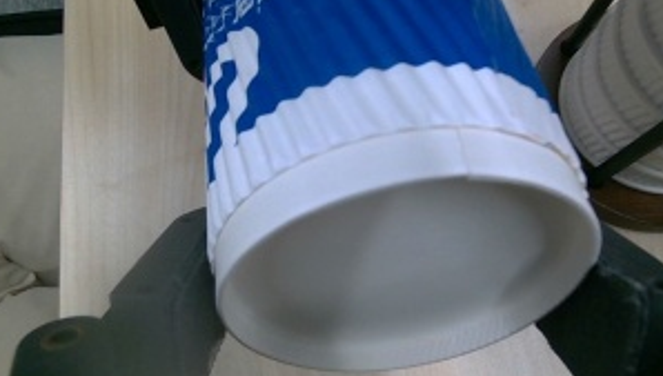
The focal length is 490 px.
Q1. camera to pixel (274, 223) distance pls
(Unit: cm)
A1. 5.9 centimetres

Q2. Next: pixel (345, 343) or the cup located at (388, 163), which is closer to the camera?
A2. The cup located at (388, 163)

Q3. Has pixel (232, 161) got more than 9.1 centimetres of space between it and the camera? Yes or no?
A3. No

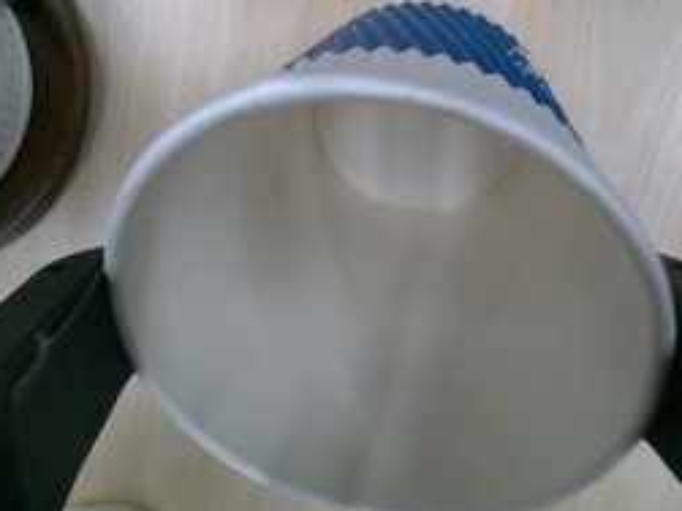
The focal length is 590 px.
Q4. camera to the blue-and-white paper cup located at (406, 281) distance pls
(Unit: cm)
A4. 13.0 centimetres

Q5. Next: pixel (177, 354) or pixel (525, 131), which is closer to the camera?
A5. Pixel (525, 131)

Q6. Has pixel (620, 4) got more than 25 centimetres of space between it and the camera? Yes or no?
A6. No

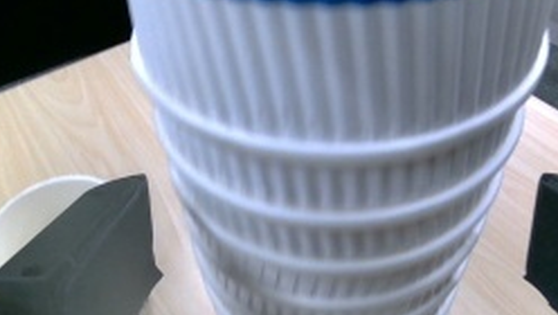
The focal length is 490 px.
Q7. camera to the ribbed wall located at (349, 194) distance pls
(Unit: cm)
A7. 6.2 centimetres

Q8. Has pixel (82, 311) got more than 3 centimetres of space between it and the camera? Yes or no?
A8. Yes

